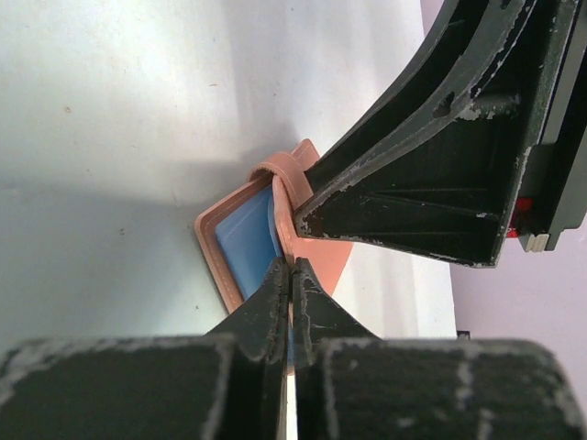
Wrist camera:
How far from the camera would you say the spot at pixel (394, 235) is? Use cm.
about 15.9 centimetres
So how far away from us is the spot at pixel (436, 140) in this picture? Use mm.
about 136 millimetres
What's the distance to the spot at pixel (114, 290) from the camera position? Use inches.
about 4.9 inches
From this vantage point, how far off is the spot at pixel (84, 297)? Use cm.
about 11.7 centimetres
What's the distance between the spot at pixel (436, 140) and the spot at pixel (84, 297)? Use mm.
about 124 millimetres
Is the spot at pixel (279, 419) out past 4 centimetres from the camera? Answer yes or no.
yes
